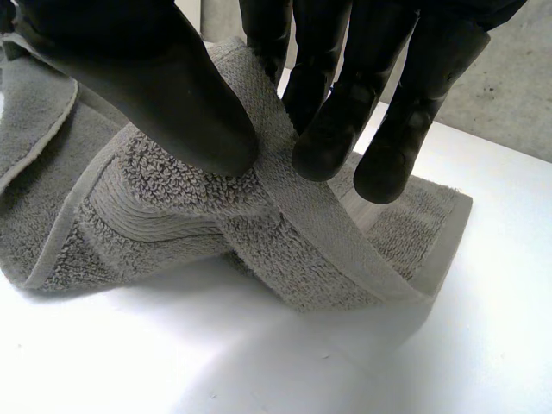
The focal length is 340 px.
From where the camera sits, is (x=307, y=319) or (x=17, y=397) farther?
(x=307, y=319)

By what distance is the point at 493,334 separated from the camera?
215 millimetres

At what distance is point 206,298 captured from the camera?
205mm

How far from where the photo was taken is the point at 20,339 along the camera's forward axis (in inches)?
6.66

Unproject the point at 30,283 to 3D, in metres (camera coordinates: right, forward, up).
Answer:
(-0.134, 0.185, -0.044)

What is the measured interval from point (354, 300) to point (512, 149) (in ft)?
1.689

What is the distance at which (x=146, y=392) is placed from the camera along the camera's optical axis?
0.156m

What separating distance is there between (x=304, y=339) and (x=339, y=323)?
26 mm

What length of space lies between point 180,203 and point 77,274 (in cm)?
8.6

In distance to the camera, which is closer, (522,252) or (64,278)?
(64,278)

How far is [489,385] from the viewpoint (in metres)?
0.184

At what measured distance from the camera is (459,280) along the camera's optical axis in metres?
0.253

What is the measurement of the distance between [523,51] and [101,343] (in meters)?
0.654

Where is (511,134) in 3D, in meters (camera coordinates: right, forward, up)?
(0.393, 0.556, 0.116)

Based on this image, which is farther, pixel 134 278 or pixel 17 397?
pixel 134 278

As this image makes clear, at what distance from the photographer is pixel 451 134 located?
0.571 metres

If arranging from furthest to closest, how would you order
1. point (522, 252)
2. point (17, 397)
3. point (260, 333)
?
point (522, 252), point (260, 333), point (17, 397)

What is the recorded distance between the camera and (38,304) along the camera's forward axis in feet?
0.608

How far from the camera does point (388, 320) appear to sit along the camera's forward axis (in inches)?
8.32

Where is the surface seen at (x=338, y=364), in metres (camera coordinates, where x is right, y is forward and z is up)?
(0.035, 0.181, -0.086)

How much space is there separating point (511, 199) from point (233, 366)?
14.84 inches

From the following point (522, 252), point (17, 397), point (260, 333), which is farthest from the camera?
point (522, 252)

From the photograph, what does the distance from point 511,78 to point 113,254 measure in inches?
24.52
